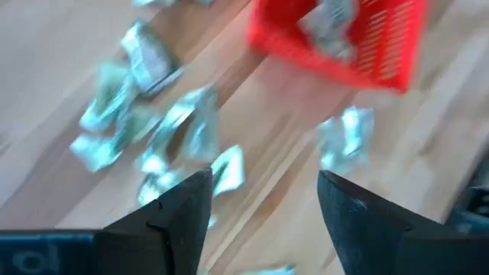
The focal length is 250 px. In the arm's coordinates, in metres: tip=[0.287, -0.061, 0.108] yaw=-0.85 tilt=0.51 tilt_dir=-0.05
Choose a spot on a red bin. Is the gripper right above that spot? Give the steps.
Red bin: pixel (386, 27)
Spot straight below the gripper: (212, 163)
Gap right in the image: about 0.167 m
Gap up in the image: about 0.133 m
Image right, in the arm's axes = (cos(yaw), sin(yaw)) = (cos(-0.85), sin(-0.85)) = (0.660, -0.751)
Image up, in the arm's axes = (-sin(yaw), cos(yaw)) = (0.751, 0.660)
Move = gap right * image right + gap up * image up = 0.167 * (0.660, -0.751) + 0.133 * (0.751, 0.660) = (0.210, -0.038) m
New position = tip + move = (0.287, -0.061) + (0.210, -0.038) = (0.497, -0.099) m
Distance to move = sqrt(0.210^2 + (-0.038)^2) = 0.213 m
Lined up (within 0.02 m)? 0.213 >= 0.02, so no
